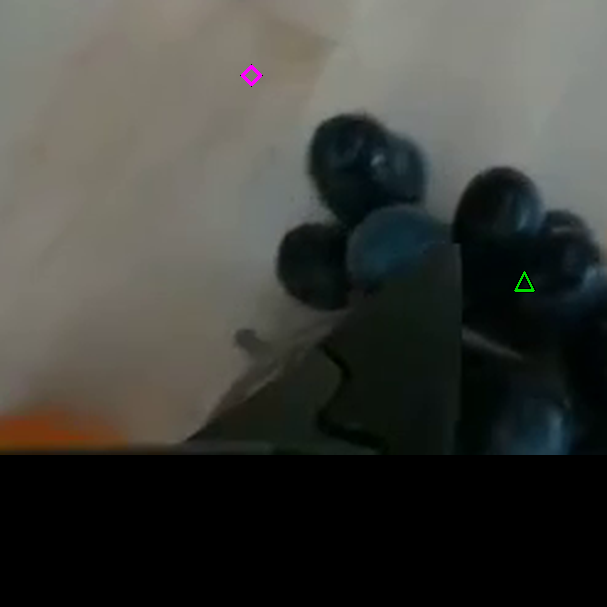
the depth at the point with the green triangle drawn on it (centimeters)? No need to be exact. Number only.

13

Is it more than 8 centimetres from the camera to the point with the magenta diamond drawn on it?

Yes

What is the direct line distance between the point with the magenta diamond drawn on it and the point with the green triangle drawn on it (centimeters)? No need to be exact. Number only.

8

